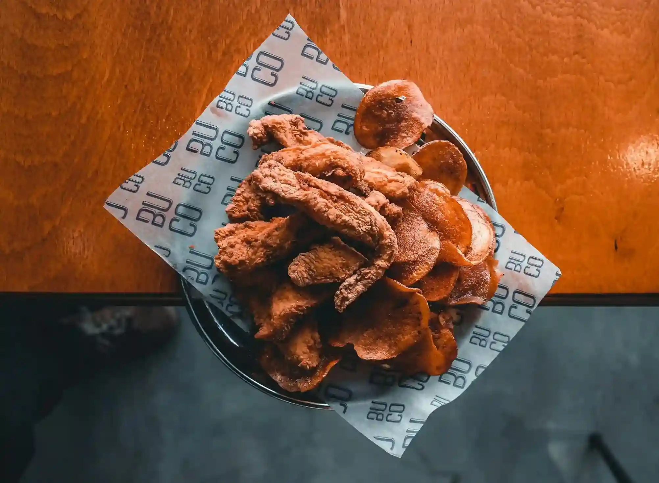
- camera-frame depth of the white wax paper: 56.6 cm
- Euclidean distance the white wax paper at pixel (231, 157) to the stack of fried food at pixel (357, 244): 12.4 cm
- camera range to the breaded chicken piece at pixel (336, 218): 49.5 cm
